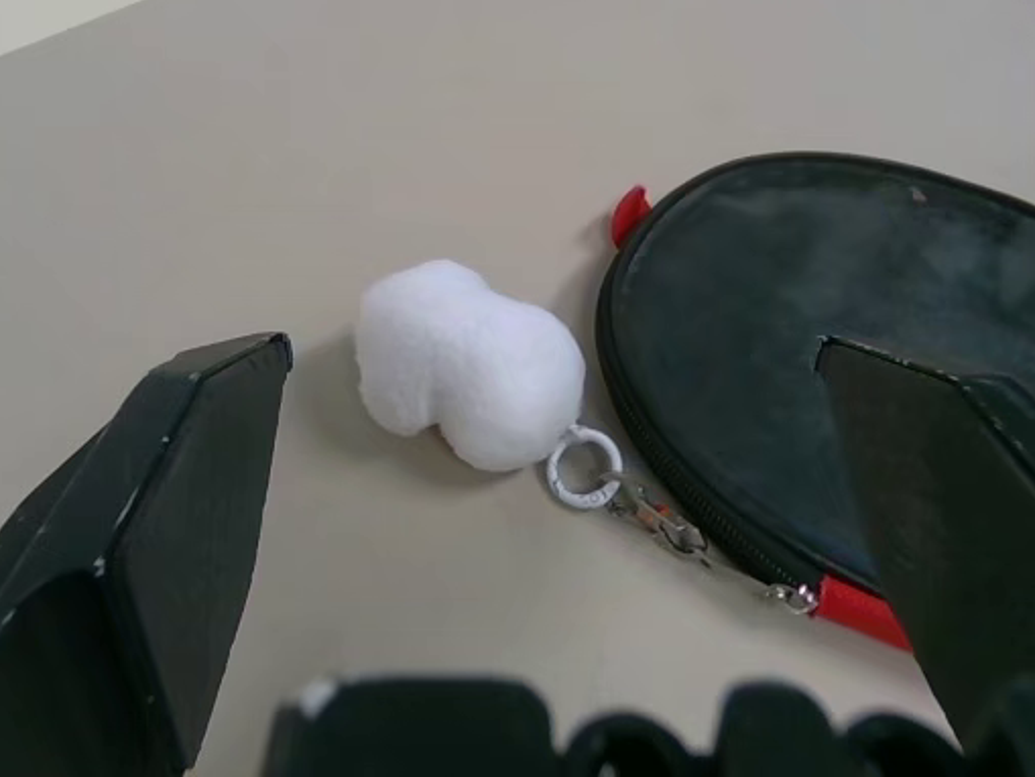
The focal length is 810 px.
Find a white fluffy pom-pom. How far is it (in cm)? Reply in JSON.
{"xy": [460, 359], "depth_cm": 19.7}
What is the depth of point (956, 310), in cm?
24.9
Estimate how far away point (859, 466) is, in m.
0.093
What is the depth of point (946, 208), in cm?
28.1
